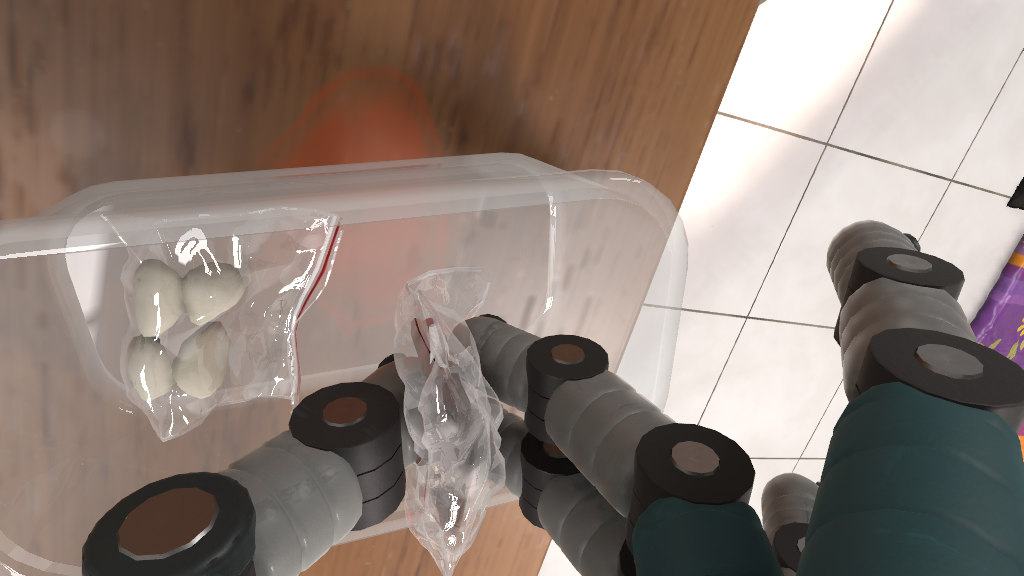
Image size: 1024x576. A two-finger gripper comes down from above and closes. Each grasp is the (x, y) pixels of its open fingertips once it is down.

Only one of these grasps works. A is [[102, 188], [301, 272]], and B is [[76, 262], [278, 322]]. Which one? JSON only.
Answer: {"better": "B", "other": "blocked"}

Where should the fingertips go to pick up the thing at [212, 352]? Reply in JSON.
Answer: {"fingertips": [[90, 293], [285, 304]]}

